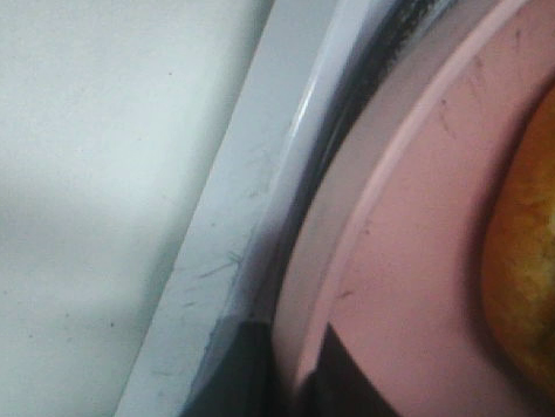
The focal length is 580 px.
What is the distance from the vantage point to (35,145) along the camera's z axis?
147 mm

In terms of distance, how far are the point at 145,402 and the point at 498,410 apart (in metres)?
0.083

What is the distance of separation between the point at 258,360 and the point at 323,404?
17 millimetres

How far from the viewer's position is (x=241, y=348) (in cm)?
10.1

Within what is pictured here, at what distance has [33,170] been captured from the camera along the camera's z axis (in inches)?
5.83

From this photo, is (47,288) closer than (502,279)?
No

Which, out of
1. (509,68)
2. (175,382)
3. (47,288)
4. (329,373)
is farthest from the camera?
(47,288)

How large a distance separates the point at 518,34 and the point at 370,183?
49mm

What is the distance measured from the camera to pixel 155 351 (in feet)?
0.454

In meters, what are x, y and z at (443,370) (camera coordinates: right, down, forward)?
(0.037, 0.036, 0.129)

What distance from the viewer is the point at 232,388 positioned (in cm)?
8.8

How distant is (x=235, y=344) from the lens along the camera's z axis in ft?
0.337

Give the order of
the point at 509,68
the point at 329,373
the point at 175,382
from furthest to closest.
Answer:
1. the point at 175,382
2. the point at 509,68
3. the point at 329,373

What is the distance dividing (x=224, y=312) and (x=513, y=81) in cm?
7.6

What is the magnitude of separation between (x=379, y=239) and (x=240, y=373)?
0.038m

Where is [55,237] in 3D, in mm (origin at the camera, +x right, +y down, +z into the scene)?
(-58, 8, 155)

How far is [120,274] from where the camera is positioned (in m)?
0.165

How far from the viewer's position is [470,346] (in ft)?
0.431

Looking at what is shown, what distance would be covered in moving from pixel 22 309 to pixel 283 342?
0.088 meters

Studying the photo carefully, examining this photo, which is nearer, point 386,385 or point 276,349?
point 276,349

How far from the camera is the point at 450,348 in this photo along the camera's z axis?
12.9 cm

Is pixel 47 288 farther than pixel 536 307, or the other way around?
pixel 47 288

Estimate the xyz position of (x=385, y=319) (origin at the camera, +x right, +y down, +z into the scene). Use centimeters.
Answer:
(2.2, 2.2, 11.8)
